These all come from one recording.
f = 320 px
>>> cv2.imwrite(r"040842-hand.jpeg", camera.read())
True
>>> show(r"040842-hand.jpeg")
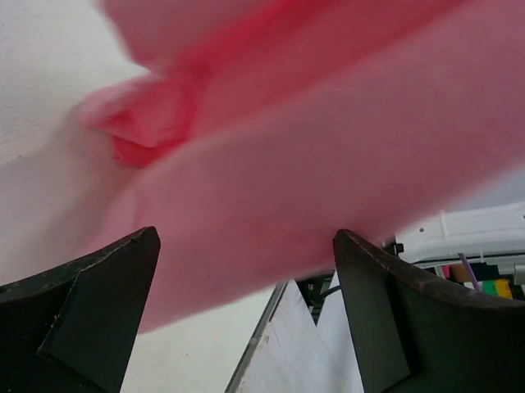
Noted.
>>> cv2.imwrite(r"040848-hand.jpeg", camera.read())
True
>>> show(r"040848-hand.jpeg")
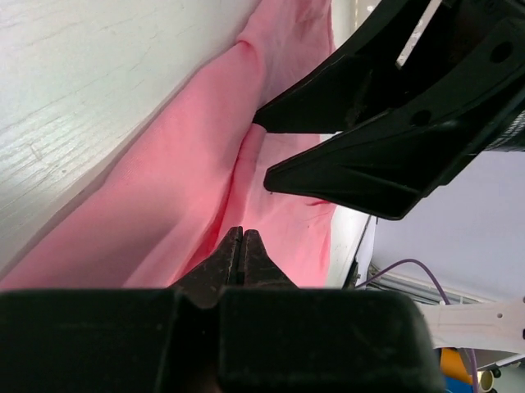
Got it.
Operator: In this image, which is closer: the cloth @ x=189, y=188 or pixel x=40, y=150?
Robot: Pixel x=40, y=150.
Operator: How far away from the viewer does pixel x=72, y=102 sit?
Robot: About 11 centimeters.
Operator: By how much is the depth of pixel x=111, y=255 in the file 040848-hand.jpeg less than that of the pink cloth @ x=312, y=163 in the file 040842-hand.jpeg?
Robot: 3 centimeters.
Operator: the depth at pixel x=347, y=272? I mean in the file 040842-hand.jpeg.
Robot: About 13 centimeters.
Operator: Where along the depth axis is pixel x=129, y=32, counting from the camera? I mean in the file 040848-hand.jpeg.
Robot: About 12 centimeters.
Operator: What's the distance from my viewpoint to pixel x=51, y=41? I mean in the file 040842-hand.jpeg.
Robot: About 26 centimeters.
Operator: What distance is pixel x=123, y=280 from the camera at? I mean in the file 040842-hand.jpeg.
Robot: About 11 centimeters.
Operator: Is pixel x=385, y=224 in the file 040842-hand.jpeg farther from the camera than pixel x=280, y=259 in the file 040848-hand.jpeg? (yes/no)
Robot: No.
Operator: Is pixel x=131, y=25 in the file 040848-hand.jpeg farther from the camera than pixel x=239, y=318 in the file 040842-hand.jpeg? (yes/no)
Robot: No.
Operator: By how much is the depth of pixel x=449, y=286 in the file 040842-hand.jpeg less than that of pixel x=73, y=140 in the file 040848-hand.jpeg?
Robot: 3 centimeters.
